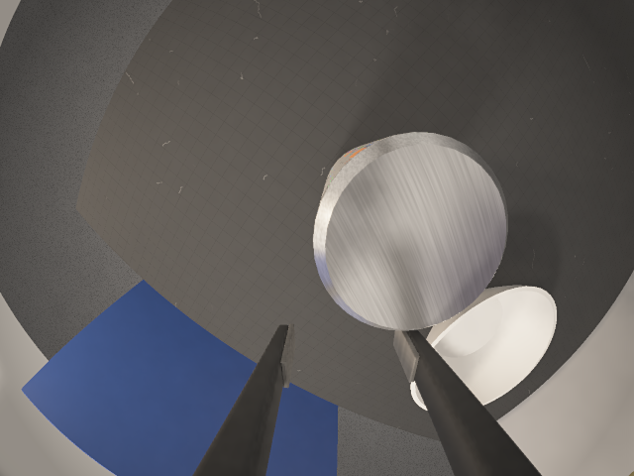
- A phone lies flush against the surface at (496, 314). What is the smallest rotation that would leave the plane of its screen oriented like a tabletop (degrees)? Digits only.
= 1
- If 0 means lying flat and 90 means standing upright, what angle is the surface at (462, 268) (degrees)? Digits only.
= 0
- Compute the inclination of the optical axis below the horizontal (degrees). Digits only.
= 71
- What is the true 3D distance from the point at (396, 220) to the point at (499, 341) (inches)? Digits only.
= 10
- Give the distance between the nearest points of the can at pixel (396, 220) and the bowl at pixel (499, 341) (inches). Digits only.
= 2
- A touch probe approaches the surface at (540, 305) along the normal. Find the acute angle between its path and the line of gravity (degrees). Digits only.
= 62
